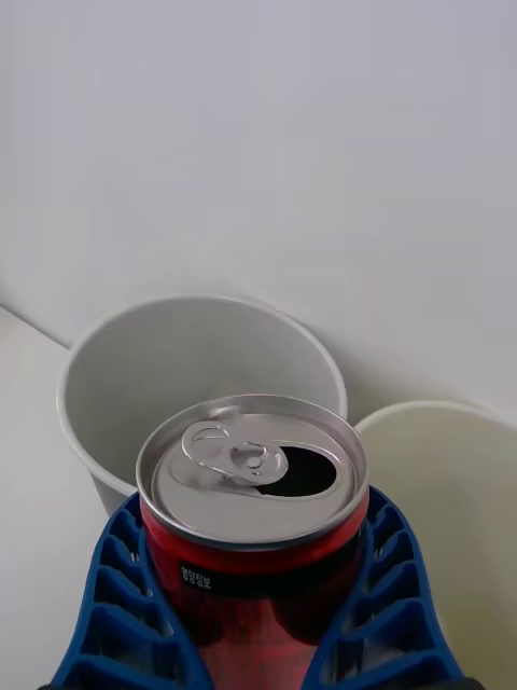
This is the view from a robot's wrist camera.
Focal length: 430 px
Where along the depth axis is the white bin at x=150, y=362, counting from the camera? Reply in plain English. Somewhere near 39.9 cm.
